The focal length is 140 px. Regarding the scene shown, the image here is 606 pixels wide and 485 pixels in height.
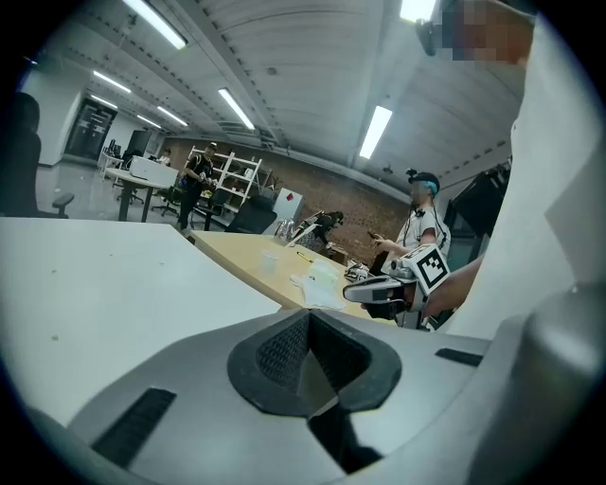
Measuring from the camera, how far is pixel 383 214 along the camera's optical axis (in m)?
3.367

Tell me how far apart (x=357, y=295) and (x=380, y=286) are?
0.139ft

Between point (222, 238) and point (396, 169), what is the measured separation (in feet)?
11.634

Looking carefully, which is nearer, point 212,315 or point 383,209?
point 212,315

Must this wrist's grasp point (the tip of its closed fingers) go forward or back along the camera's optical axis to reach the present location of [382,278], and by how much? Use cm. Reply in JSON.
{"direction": "forward", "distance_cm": 15.7}

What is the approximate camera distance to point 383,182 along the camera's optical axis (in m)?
3.349

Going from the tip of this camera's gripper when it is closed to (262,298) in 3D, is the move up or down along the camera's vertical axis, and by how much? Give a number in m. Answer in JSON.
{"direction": "down", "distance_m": 0.099}

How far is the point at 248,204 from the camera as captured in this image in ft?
5.420

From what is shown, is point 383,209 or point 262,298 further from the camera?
point 383,209

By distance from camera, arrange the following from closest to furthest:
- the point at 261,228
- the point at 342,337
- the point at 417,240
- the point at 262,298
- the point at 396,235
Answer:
the point at 342,337 → the point at 262,298 → the point at 417,240 → the point at 261,228 → the point at 396,235

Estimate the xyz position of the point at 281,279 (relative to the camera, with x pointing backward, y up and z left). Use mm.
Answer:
(-525, -147, 92)

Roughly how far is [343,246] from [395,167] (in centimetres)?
223.1

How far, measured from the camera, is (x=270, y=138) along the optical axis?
10.990ft

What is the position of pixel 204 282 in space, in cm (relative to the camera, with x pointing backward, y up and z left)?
(-30.2, -10.2, 24.8)

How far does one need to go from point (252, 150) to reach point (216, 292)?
4.875 m

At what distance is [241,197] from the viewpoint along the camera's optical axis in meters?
3.587

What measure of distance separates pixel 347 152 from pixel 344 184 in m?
0.797

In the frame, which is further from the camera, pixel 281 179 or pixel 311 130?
pixel 281 179

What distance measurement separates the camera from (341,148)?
2.889 m

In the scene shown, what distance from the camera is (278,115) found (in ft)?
8.040

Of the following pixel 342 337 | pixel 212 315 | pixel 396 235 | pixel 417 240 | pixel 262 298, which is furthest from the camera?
pixel 396 235

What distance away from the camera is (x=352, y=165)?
3313 millimetres

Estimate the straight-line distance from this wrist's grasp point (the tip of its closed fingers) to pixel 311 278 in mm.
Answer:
485

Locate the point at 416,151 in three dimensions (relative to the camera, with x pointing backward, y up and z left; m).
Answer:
(-1.913, 1.594, -1.942)

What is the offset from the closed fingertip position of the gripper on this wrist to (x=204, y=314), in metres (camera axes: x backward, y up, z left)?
(-0.110, -0.084, 0.200)

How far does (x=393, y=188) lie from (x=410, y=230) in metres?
2.873

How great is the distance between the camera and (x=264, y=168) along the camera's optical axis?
3.762 metres
